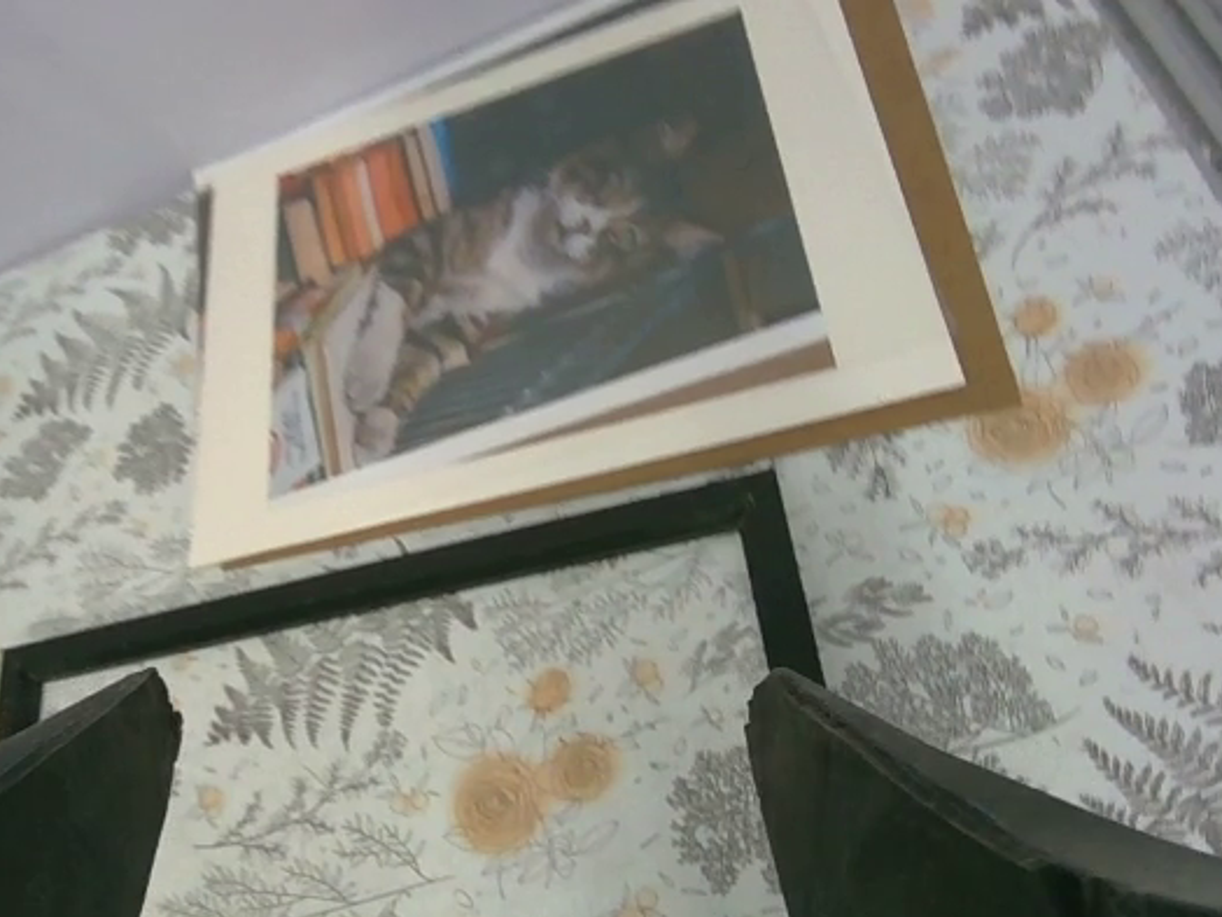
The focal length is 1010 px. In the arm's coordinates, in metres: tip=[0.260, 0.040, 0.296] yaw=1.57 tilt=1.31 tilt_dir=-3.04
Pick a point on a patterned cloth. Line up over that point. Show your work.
Patterned cloth: pixel (1125, 565)
Spot straight below the gripper: (737, 893)
Error right in the image ≈ 0.163 m
Error up in the image ≈ 0.116 m
Image right, in the arm's axes = (cos(yaw), sin(yaw)) = (cos(1.57), sin(1.57)) = (0.001, 1.000)
Image up, in the arm's axes = (-sin(yaw), cos(yaw)) = (-1.000, 0.001)
Move = error right · image right + error up · image up = 0.163 · (0.001, 1.000) + 0.116 · (-1.000, 0.001) = (-0.116, 0.163) m
New position = tip + move = (0.260, 0.040) + (-0.116, 0.163) = (0.144, 0.203) m
Distance to move = √((-0.116)² + 0.163²) = 0.200 m
Lined up already (within 0.02 m)? 0.200 ≥ 0.02, so no
